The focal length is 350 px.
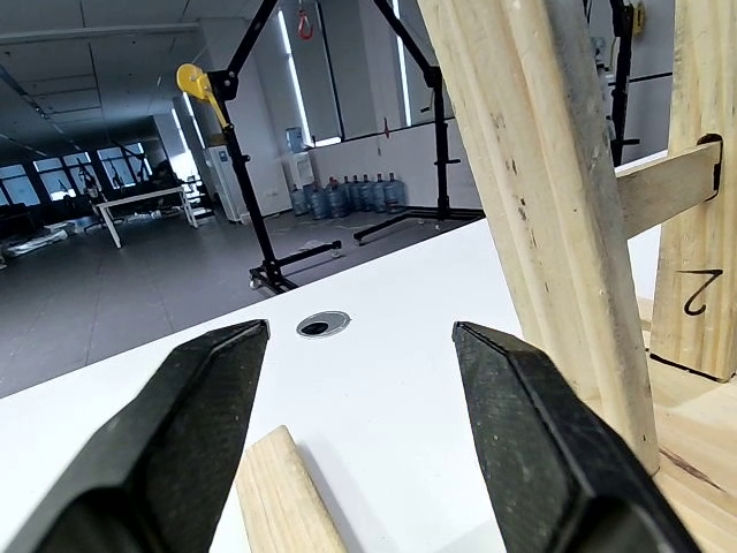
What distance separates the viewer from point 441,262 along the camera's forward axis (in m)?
0.480

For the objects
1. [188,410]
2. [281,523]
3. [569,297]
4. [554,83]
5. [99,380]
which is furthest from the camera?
[99,380]

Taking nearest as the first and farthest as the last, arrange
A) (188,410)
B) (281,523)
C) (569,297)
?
(188,410) < (569,297) < (281,523)

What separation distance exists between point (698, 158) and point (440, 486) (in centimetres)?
19.3

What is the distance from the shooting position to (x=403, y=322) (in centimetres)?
35.2

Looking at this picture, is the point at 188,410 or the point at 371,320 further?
the point at 371,320

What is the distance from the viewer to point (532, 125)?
95 millimetres

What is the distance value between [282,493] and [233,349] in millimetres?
124

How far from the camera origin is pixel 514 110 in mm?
96

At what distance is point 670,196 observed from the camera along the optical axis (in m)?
0.143

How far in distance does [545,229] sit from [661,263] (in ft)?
0.443

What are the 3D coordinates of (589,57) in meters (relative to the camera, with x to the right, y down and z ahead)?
(0.056, -0.062, 0.088)

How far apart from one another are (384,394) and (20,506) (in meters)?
0.247

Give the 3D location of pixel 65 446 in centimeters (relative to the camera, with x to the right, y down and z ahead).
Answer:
(-23.3, 11.1, 26.7)

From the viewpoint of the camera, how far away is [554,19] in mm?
83

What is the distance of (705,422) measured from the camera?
16.6 cm

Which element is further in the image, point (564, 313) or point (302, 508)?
point (302, 508)

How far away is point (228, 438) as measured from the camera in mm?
75

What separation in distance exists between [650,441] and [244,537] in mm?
191

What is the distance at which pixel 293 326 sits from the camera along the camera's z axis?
1.247 ft

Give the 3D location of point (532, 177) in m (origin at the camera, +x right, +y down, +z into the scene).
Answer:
(0.048, -0.036, 0.102)

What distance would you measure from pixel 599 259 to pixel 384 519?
15.4 cm

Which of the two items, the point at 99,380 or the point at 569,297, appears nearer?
the point at 569,297
